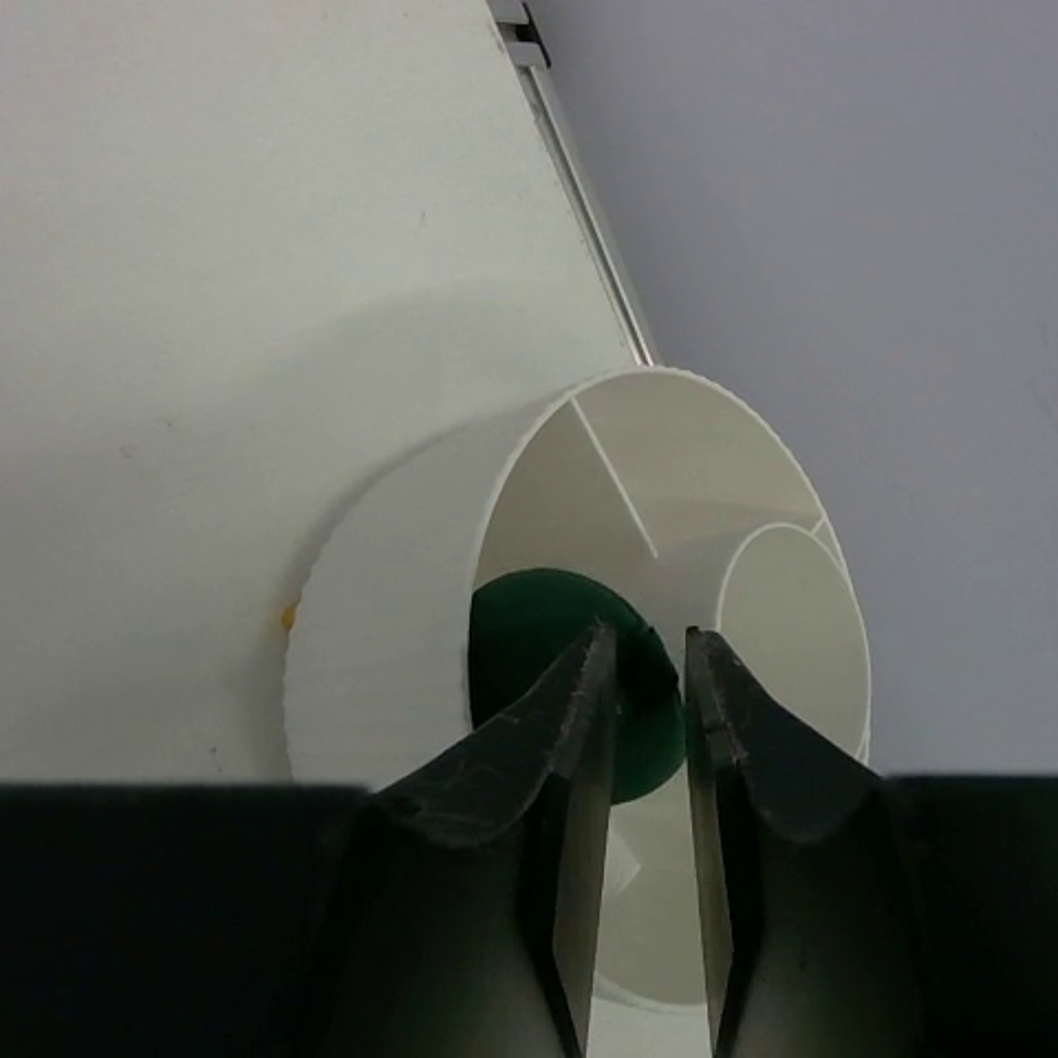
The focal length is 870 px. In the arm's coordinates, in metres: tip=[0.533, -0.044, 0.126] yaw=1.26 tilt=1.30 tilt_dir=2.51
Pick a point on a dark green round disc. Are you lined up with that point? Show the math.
Dark green round disc: pixel (530, 616)
Spot straight below the gripper: (309, 697)
Gap right in the picture ≈ -0.005 m (measured parallel to the ground, though from here the point appears right of the landing spot)
Gap up in the picture ≈ 0.008 m
Picture right, in the arm's axes = (cos(yaw), sin(yaw)) = (cos(1.26), sin(1.26)) = (0.306, 0.952)
Picture up, in the arm's axes = (-sin(yaw), cos(yaw)) = (-0.952, 0.306)
Move = gap right × picture right + gap up × picture up = -0.005 × (0.306, 0.952) + 0.008 × (-0.952, 0.306) = (-0.009, -0.002) m
Target = tip + move = (0.533, -0.044) + (-0.009, -0.002) = (0.524, -0.046) m
Distance to move = √((-0.009)² + (-0.002)²) = 0.009 m
Lined up (within 0.02 m)? 0.009 < 0.02, so yes
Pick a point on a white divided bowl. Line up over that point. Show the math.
White divided bowl: pixel (598, 486)
Spot straight below the gripper: (309, 697)
Gap right in the picture ≈ 0.022 m
Gap up in the picture ≈ 0.044 m
Picture right, in the arm's axes = (cos(yaw), sin(yaw)) = (cos(1.26), sin(1.26)) = (0.306, 0.952)
Picture up, in the arm's axes = (-sin(yaw), cos(yaw)) = (-0.952, 0.306)
Move = gap right × picture right + gap up × picture up = 0.022 × (0.306, 0.952) + 0.044 × (-0.952, 0.306) = (-0.035, 0.034) m
Target = tip + move = (0.533, -0.044) + (-0.035, 0.034) = (0.498, -0.010) m
Distance to move = √((-0.035)² + 0.034²) = 0.049 m
Lined up already (within 0.02 m)? 0.049 ≥ 0.02, so no
